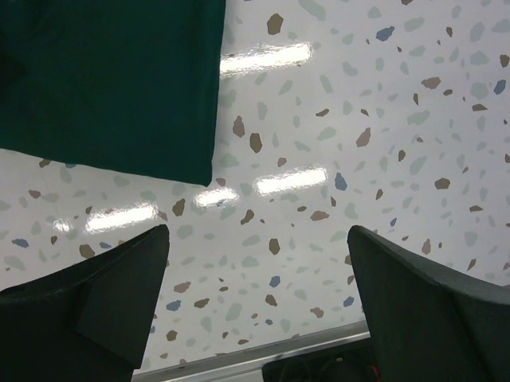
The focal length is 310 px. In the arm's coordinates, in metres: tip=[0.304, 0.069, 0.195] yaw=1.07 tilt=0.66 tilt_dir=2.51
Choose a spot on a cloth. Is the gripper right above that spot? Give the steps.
Cloth: pixel (108, 81)
Where the gripper would land: (242, 173)
Offset right in the image: about -0.122 m
Offset up in the image: about 0.090 m
Image right, in the arm's axes = (cos(yaw), sin(yaw)) = (cos(1.07), sin(1.07)) = (0.480, 0.877)
Image up, in the arm's axes = (-sin(yaw), cos(yaw)) = (-0.877, 0.480)
Move = offset right * image right + offset up * image up = -0.122 * (0.480, 0.877) + 0.090 * (-0.877, 0.480) = (-0.137, -0.064) m
Target = tip + move = (0.304, 0.069) + (-0.137, -0.064) = (0.167, 0.005) m
Length of the move = sqrt((-0.137)^2 + (-0.064)^2) = 0.151 m
Lined up (within 0.02 m)? 0.151 >= 0.02, so no
